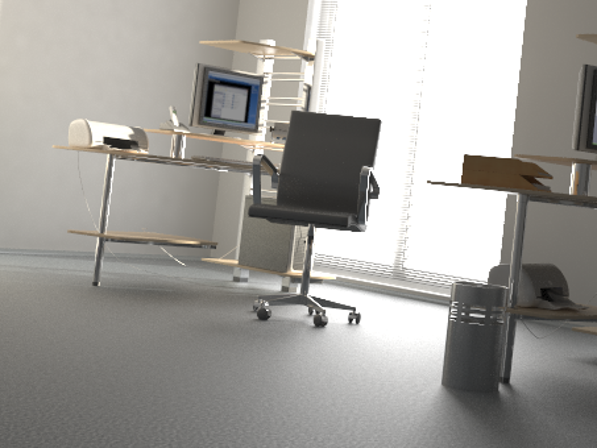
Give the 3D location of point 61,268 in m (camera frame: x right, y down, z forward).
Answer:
(-1.43, 0.26, 7.31)

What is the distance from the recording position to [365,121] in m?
6.06

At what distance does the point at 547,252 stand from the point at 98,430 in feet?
14.1

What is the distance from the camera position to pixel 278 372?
13.7 feet

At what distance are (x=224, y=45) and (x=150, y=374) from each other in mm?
3667

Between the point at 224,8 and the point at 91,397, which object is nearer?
the point at 91,397

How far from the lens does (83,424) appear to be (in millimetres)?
3059

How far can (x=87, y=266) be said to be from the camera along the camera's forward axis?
7.58 metres

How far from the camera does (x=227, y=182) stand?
907 centimetres

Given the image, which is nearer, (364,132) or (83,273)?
(364,132)

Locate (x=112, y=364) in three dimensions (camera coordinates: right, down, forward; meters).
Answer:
(-0.61, 0.46, 4.01)

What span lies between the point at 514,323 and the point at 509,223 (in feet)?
8.93

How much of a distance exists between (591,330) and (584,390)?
97 centimetres

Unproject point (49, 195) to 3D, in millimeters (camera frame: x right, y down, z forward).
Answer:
(-1692, -201, 8192)

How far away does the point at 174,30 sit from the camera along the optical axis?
8726 mm

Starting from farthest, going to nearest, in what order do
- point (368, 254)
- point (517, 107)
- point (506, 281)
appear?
point (368, 254)
point (517, 107)
point (506, 281)

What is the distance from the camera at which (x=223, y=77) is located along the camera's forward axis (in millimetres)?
7036

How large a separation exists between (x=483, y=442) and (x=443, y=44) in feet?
15.4

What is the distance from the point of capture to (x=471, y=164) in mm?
4514

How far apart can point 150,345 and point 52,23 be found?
13.6 feet

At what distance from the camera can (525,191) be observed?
4288mm

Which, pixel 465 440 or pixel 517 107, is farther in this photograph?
pixel 517 107

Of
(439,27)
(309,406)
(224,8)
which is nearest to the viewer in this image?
(309,406)
